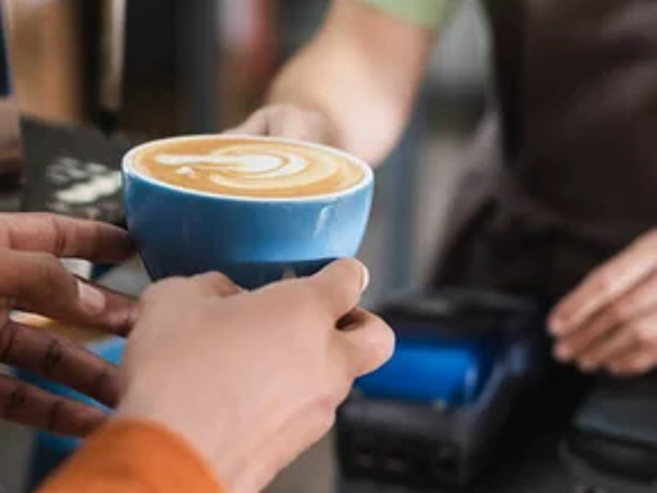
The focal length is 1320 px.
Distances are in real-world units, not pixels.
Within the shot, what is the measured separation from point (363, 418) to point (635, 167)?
305 mm

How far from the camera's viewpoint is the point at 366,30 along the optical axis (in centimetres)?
99

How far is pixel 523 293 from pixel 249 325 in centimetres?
63

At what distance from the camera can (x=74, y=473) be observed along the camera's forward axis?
0.42 m

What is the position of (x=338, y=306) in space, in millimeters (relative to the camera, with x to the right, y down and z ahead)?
(4, 22, 488)

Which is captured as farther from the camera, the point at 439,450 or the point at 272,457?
the point at 439,450

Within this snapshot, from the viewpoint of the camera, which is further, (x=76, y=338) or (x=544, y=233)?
(x=544, y=233)

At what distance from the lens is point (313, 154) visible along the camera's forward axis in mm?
565

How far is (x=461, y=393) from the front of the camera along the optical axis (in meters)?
0.80

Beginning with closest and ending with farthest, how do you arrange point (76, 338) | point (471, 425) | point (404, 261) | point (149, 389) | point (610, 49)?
1. point (149, 389)
2. point (76, 338)
3. point (471, 425)
4. point (610, 49)
5. point (404, 261)

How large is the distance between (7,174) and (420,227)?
4.78 ft

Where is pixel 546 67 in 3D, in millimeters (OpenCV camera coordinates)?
(161, -132, 980)

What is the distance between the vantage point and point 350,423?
2.67 feet

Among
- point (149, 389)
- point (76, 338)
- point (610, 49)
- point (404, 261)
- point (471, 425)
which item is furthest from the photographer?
point (404, 261)

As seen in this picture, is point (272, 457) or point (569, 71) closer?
point (272, 457)

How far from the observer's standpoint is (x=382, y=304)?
0.88 m

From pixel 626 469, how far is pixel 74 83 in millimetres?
1152

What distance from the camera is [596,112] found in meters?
0.97

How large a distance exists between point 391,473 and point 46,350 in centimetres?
35

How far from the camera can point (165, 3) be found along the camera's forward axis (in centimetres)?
206

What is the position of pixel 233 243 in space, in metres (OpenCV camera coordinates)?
(-0.04, 0.00, 0.50)

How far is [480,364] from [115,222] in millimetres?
339

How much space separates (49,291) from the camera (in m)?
0.52
